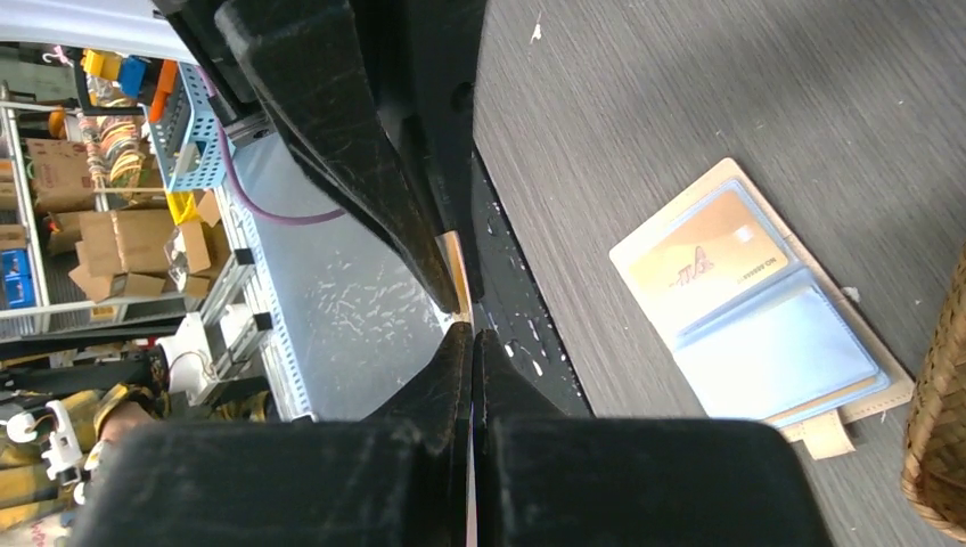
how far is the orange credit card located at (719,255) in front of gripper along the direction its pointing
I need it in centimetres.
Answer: 11.9 cm
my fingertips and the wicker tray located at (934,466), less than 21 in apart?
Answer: yes
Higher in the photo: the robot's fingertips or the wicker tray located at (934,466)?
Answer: the robot's fingertips
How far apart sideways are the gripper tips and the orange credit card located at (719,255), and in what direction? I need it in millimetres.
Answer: right: 146 mm
